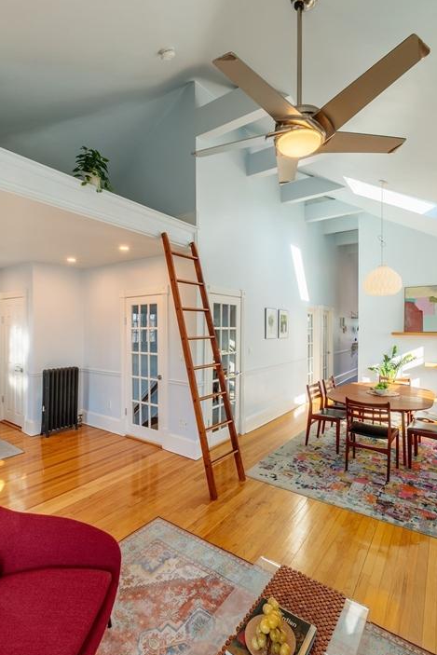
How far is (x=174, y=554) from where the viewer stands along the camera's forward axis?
2281mm

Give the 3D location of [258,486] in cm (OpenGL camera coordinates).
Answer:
(40, -159, -325)

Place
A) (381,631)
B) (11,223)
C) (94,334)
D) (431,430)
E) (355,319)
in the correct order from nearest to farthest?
(381,631), (11,223), (431,430), (94,334), (355,319)

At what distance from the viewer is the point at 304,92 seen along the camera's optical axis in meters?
2.70

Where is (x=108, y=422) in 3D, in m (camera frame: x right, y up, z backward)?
(-1.64, -1.43, -4.92)

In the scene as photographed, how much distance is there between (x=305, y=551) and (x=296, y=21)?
3597 millimetres

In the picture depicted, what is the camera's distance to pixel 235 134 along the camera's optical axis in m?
4.68

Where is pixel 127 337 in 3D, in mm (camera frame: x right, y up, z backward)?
(-1288, -146, -4632)

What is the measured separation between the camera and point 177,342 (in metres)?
3.99

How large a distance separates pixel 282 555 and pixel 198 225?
128 inches

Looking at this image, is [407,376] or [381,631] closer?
[381,631]

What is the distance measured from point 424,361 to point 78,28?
645 cm

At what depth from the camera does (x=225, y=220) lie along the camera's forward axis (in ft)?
14.2

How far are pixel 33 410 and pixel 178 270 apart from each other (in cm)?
299

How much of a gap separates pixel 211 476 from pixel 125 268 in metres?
3.03

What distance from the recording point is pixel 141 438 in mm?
4501

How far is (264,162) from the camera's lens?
4637 mm

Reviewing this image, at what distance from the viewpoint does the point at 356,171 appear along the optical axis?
3725 millimetres

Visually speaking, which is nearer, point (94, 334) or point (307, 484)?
point (307, 484)

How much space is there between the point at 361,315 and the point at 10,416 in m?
6.52

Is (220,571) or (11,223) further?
(11,223)

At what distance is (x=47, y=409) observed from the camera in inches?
187

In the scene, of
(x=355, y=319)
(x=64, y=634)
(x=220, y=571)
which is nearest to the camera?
(x=64, y=634)
